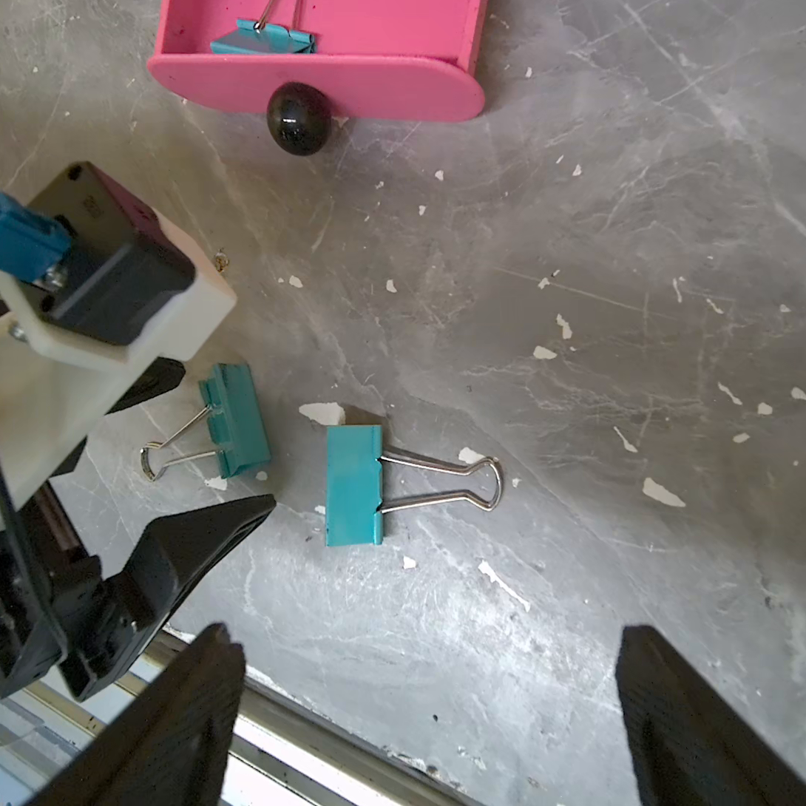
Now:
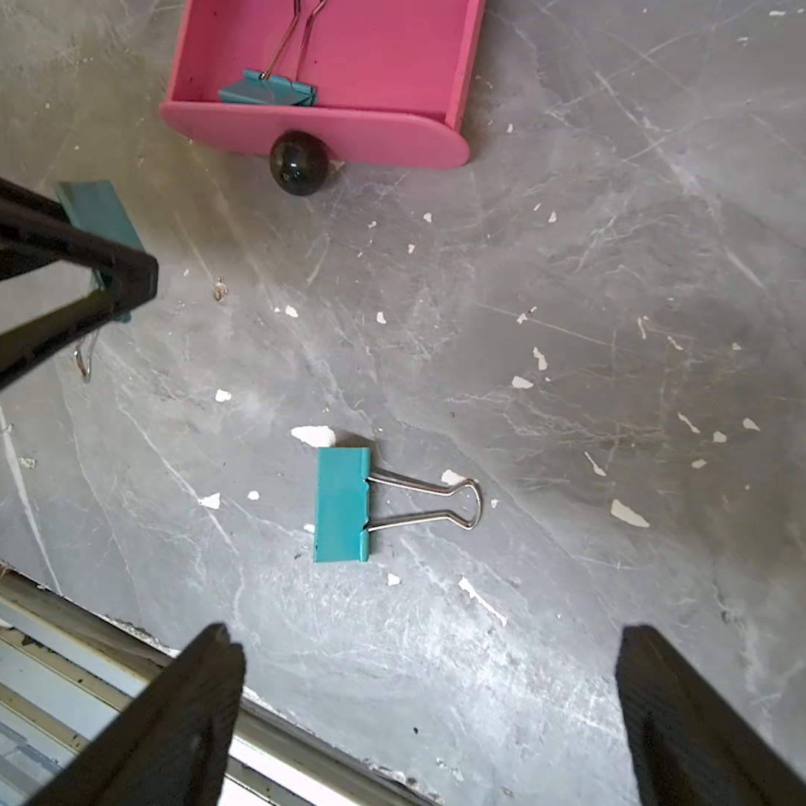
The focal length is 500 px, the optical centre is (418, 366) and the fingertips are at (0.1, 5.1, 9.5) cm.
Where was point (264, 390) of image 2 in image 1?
[270, 366]
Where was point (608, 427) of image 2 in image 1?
[640, 400]
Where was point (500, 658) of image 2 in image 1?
[523, 645]
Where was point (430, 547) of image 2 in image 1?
[448, 529]
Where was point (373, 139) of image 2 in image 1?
[378, 87]
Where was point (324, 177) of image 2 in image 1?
[326, 135]
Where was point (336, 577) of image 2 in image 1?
[349, 561]
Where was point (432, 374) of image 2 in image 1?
[447, 345]
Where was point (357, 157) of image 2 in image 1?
[361, 110]
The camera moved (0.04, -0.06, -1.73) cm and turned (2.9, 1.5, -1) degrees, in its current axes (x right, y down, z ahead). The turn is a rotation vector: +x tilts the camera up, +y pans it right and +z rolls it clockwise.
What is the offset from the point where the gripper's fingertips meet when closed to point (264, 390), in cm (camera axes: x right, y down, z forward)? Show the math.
Match in image 1: (270, 366)
Lens distortion: small
With the camera's turn undone = (270, 366) rotated by (-2.9, -1.5, 1) degrees = (255, 389)
Shift in x = 255 - 264 = -9 px, too small to triangulate
Depth ≈ 28.0 cm
Right of the camera ≈ -8.7 cm
Down from the camera ≈ 1.2 cm
Offset = (right, down, depth) - fingertips = (-8.7, 1.2, 28.0) - (0.1, 5.1, 9.5) = (-8.8, -3.9, 18.5) cm
Between the fingers? no
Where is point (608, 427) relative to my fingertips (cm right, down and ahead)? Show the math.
Match in image 1: (640, 400)
Lens distortion: small
With the camera's turn undone = (640, 400) rotated by (-2.9, -1.5, 1) degrees = (625, 429)
Shift in x = 625 - 608 = 17 px
Pixels from centre = 625 - 418 = 207 px
Depth = (focal length × move right - pixels from centre × move ahead) / shift = (500 × 0.04 - 207 × (-1.73)) / 17 = (20 - (-358.11)) / 17 = 378.11 / 17 = 22.2 cm
Right of the camera ≈ 8.4 cm
Down from the camera ≈ 2.5 cm
Offset = (right, down, depth) - fingertips = (8.4, 2.5, 22.2) - (0.1, 5.1, 9.5) = (8.3, -2.6, 12.7) cm
Between the fingers? no
